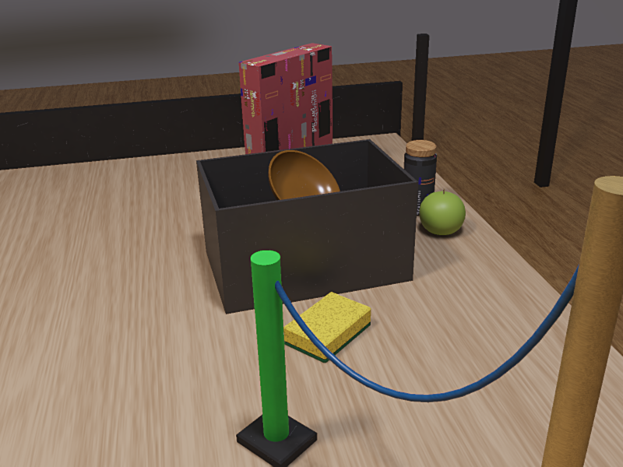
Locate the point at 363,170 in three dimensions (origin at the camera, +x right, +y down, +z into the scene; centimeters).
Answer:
(9.1, -11.0, 116.7)

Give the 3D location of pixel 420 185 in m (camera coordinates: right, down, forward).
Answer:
(0.202, -0.088, 1.228)

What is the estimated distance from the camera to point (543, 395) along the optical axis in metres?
0.82

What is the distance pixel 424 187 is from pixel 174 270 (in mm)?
477

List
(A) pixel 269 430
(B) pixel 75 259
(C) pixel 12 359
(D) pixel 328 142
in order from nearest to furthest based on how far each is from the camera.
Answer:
(A) pixel 269 430 < (C) pixel 12 359 < (B) pixel 75 259 < (D) pixel 328 142

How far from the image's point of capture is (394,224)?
1.00 m

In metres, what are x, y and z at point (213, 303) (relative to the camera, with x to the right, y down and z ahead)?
(-0.148, 0.107, 1.012)

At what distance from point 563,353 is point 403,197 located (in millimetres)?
547

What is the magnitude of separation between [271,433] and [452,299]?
39.6cm

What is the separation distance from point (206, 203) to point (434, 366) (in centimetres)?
41.4

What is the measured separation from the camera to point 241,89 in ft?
3.82

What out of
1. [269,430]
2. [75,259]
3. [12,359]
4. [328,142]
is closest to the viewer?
[269,430]

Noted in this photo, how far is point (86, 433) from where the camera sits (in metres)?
0.78

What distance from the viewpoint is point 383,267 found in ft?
3.38

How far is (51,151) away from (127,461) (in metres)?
0.99

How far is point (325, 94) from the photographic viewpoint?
1.27 m

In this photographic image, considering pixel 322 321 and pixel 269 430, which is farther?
pixel 322 321

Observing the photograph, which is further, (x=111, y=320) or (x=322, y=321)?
(x=111, y=320)

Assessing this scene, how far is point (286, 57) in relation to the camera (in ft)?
3.84

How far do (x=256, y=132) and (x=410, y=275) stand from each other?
0.38 meters

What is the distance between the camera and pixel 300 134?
1.25m

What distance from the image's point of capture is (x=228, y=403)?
815 millimetres

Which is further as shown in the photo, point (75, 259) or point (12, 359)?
point (75, 259)
